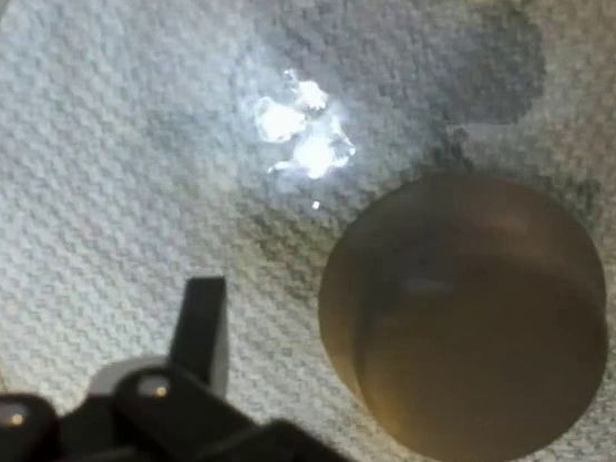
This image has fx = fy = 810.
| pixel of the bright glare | (305, 135) |
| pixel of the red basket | no red basket visible |
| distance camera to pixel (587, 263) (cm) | 17.0 |
